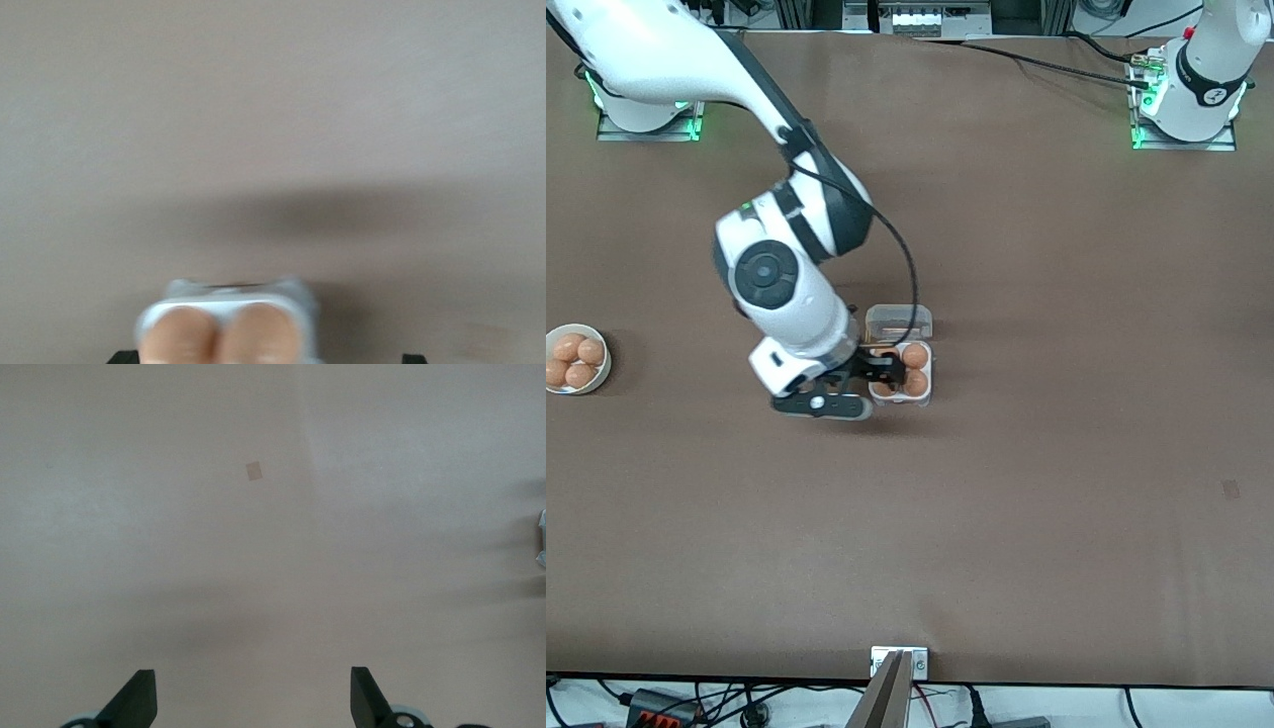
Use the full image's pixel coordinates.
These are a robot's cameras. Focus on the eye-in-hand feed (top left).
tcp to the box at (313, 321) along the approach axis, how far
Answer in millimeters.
108 millimeters
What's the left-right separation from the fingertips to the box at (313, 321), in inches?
right by 0.7 inches
